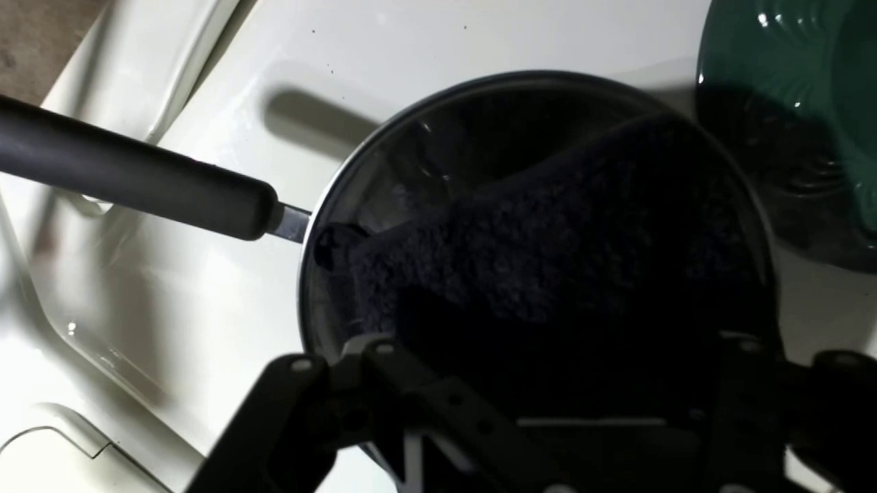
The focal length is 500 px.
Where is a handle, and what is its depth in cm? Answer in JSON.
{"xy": [138, 168], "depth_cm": 19.9}
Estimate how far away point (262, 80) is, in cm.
31.6
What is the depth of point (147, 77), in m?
0.342
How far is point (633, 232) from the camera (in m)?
0.145
